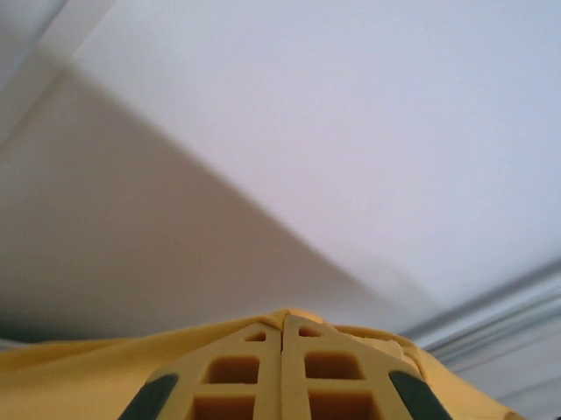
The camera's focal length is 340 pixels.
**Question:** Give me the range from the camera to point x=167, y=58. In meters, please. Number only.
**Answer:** 0.312

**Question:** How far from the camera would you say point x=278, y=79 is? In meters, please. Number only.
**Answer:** 0.346

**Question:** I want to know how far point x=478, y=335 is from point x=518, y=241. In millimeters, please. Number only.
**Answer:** 257

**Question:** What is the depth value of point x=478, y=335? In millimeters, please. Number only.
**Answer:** 788

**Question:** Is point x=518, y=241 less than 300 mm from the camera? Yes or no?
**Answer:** No

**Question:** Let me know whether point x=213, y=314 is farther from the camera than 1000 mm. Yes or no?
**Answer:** No

